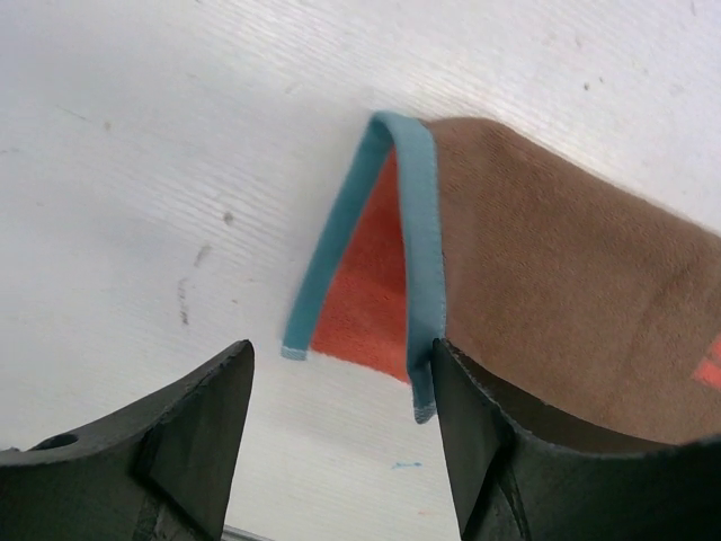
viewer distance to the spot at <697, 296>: 0.215 m
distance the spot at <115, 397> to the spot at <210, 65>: 0.169 m
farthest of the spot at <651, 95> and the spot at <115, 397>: The spot at <115, 397>
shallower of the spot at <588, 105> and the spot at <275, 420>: The spot at <588, 105>
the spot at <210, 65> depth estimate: 0.178 m
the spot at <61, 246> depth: 0.199 m
